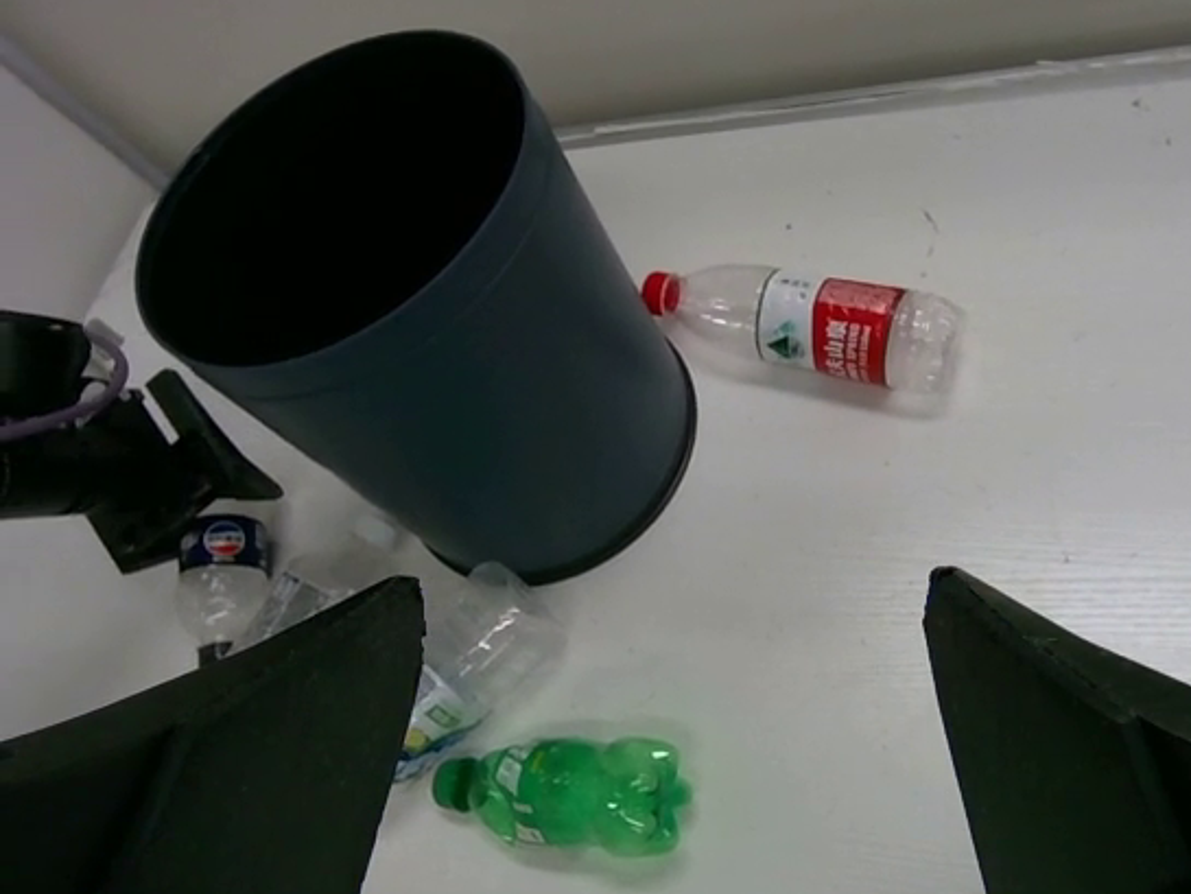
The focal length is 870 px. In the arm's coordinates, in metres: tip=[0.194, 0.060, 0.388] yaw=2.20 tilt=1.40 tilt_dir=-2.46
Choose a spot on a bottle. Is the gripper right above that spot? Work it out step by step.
Bottle: at (842, 328)
Spot straight below the gripper: (880, 848)
Gap right in the picture ≈ 0.014 m, after correcting for the viewing angle (in raw pixels, the point is left of the landing spot)
Gap up in the picture ≈ 0.296 m
Picture right, in the arm's axes = (cos(yaw), sin(yaw)) = (cos(2.20), sin(2.20)) = (-0.589, 0.808)
Picture up, in the arm's axes = (-sin(yaw), cos(yaw)) = (-0.808, -0.589)
Move = gap right × picture right + gap up × picture up = 0.014 × (-0.589, 0.808) + 0.296 × (-0.808, -0.589) = (-0.247, -0.163) m
Goal = tip + move = (0.194, 0.060) + (-0.247, -0.163) = (-0.053, -0.103) m
Length of the move = √((-0.247)² + (-0.163)²) = 0.296 m
Lined up (within 0.02 m)? 0.296 ≥ 0.02, so no
